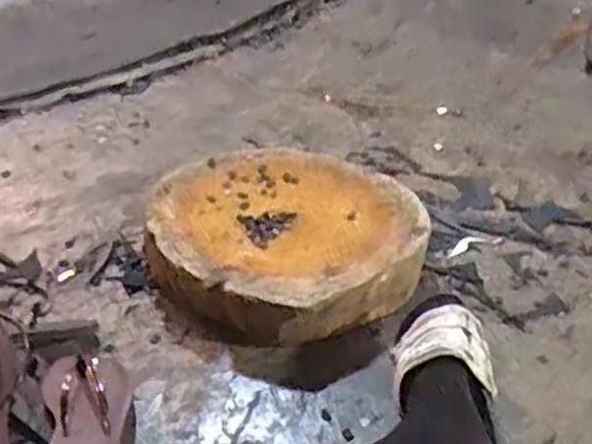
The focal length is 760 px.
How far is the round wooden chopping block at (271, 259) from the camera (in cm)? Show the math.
Endpoints: (144, 246), (427, 246)
Physical size ≈ 37.2 cm
Size in pixels = 427 - 144 = 283 px
Depth = focal length · physical size / size in pixels = 760 · 37.2 / 283 = 99.9 cm
